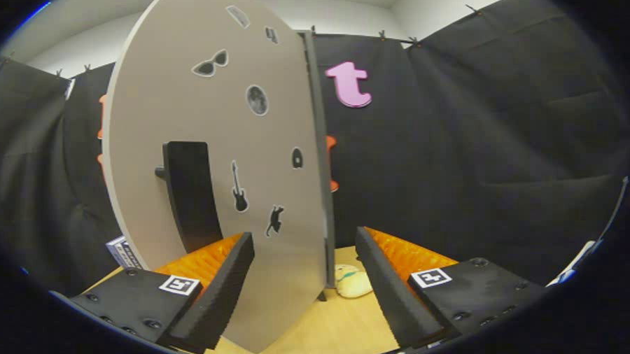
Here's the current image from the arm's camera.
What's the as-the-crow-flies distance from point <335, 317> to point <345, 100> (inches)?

36.6 inches.

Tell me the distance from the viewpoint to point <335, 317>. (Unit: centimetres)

52.6 centimetres.

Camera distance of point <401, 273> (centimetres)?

9.6 centimetres.

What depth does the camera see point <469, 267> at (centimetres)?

8.0 centimetres.

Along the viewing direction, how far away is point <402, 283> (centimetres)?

8.7 centimetres.

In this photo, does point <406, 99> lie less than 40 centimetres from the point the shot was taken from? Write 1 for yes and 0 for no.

0

